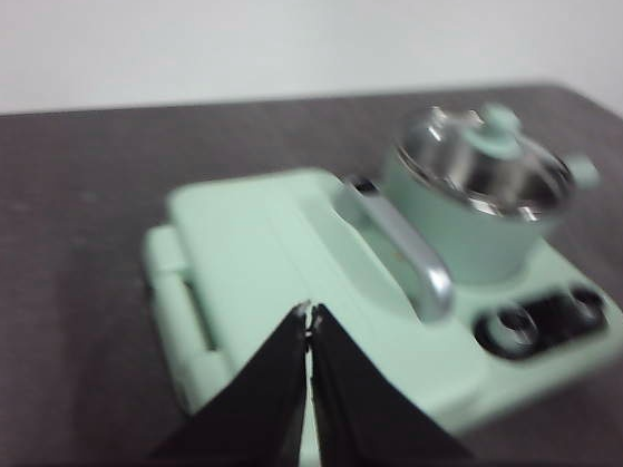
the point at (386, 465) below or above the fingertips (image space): Below
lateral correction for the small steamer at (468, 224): Right
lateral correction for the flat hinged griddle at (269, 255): Left
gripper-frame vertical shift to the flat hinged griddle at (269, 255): Down 0.104m
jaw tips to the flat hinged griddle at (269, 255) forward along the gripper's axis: 0.242m
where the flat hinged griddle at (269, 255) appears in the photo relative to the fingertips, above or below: Above
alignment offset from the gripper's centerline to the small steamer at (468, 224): Right 0.124m, then down 0.086m
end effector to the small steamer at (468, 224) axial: 0.261m
